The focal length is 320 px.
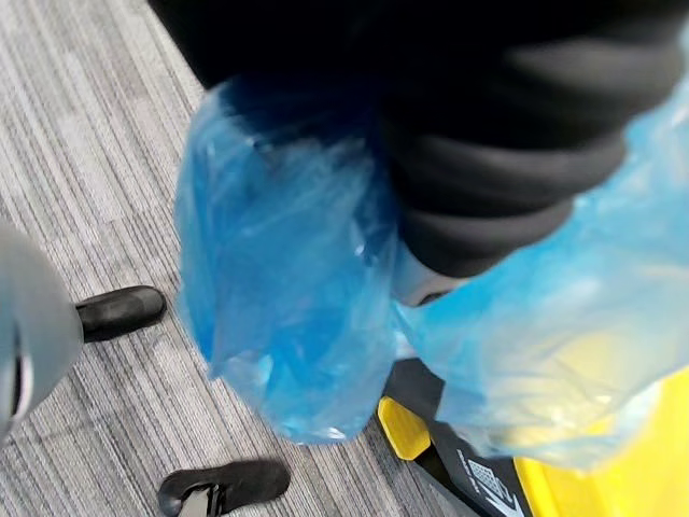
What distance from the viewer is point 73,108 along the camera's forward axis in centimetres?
52.4

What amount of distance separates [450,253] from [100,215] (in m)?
0.629

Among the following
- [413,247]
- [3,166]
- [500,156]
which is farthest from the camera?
[3,166]

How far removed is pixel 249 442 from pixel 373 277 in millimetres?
589

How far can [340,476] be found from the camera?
23.83 inches

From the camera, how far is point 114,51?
0.550 m

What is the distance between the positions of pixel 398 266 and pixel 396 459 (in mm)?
671

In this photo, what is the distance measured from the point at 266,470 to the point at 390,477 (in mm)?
239

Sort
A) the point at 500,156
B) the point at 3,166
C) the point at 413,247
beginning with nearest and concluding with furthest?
the point at 500,156 → the point at 413,247 → the point at 3,166

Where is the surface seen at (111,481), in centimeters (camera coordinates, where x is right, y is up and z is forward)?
(-38.0, -33.3, 50.8)

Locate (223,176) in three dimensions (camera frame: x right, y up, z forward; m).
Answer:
(-0.032, 0.023, 0.079)

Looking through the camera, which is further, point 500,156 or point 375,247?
point 375,247

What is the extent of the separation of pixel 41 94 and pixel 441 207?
0.733 meters

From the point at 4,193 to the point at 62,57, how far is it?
0.241 metres

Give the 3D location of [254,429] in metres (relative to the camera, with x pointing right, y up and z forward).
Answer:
(-0.174, -0.281, 0.573)

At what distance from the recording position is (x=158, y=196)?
1.813 feet

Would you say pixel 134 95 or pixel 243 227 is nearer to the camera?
pixel 243 227

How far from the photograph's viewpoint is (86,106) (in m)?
0.530

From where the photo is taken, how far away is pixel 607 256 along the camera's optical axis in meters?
0.110

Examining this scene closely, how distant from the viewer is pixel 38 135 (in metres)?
0.505

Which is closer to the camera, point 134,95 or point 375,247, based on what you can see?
point 375,247

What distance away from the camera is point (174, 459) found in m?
0.533

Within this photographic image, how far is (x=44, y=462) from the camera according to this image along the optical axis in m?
0.487
